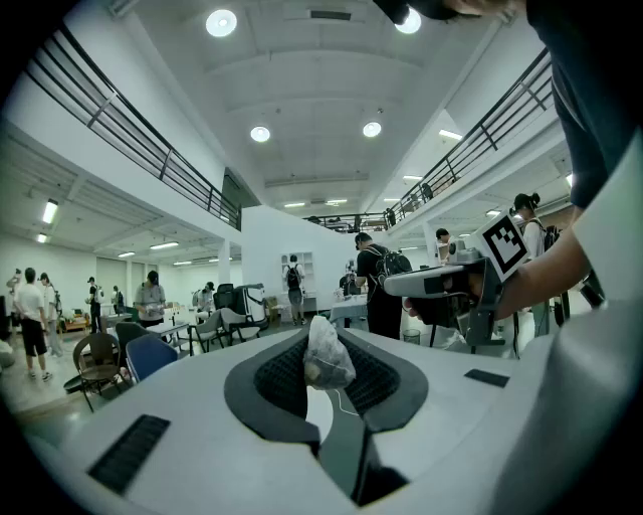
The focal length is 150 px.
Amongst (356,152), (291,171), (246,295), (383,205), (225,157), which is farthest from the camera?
(383,205)

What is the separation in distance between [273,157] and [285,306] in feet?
19.63

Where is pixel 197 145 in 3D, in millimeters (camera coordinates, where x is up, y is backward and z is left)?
(2942, -2902, 3369)

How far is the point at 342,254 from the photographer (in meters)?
5.19

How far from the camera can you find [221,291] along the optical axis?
8.492ft

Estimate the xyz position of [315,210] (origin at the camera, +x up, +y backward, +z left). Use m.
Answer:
(2.936, -10.167, 0.384)

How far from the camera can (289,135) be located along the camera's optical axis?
4.70 m

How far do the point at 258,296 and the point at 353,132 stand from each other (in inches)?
250.49

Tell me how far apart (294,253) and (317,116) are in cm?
469.3

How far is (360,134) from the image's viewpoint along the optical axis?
188.69 inches

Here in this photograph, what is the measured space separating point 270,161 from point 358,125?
155.31 inches

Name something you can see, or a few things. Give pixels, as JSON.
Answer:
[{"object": "small pale pouch", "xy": [329, 357]}]

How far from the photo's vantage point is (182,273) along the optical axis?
639.4cm

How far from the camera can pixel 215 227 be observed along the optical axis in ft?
11.62

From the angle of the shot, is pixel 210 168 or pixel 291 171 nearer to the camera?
pixel 210 168

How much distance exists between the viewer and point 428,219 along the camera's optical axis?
432.3 centimetres

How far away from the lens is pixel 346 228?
7.33 m

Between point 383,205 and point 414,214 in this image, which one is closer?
point 414,214
